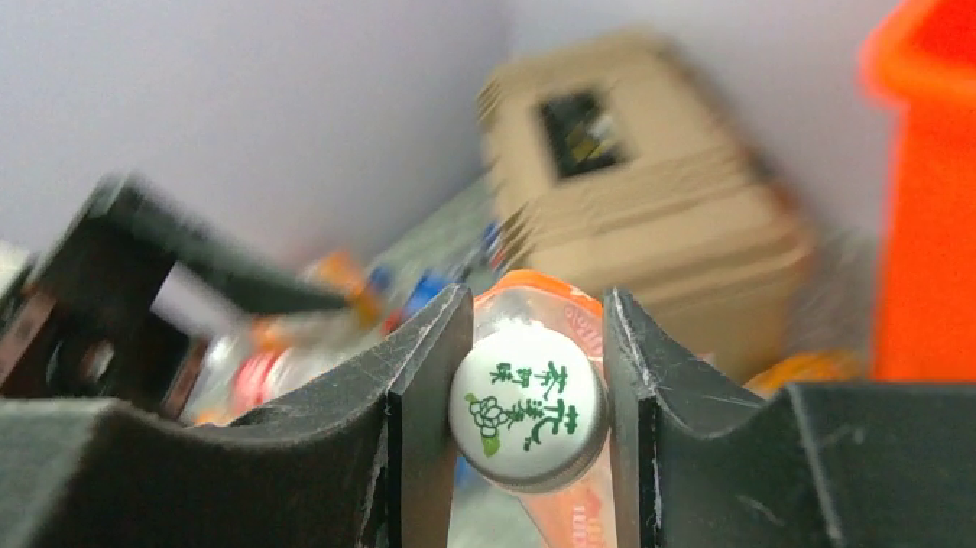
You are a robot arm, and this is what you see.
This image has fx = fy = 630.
Q: Quick one: the white cap at (528, 398) narrower than 4.4 cm?
[A] Yes [B] No
A: [A] Yes
Q: From the camera's point of view, does the white cap at (528, 398) need to move closer or farther to get to the tan toolbox at (639, 210)?
[A] closer [B] farther
A: [B] farther
Q: To land on the white cap at (528, 398), should the tan toolbox at (639, 210) move up or down on screen?
[A] down [B] up
A: [A] down
